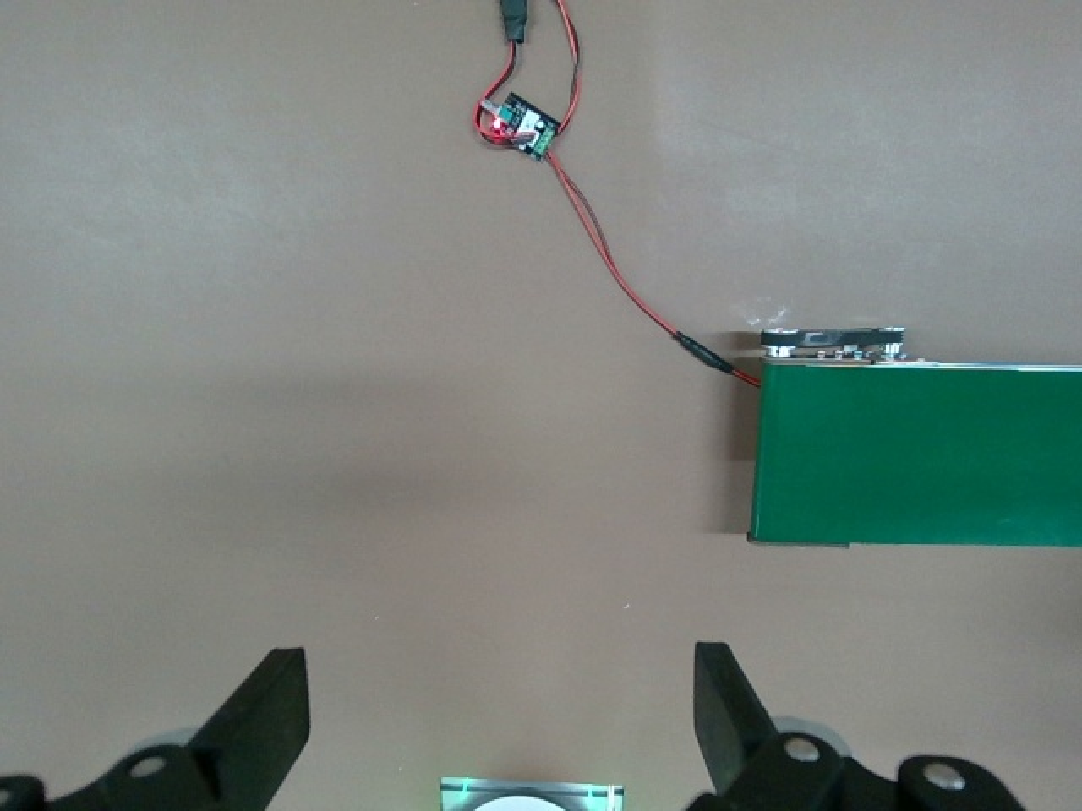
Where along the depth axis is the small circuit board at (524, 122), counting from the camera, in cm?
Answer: about 53.3 cm
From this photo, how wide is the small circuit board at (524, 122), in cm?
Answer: about 3.2 cm
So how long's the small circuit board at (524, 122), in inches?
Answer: about 2.0 in
